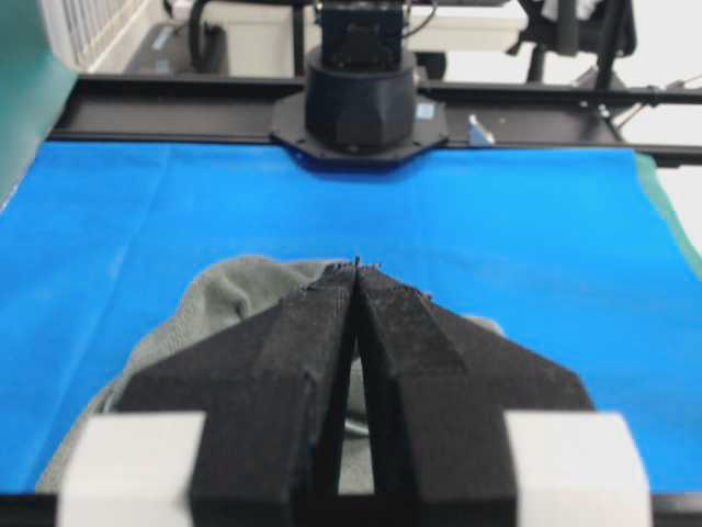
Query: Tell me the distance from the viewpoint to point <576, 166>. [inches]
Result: 31.9
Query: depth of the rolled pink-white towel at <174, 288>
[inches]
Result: Rolled pink-white towel not found
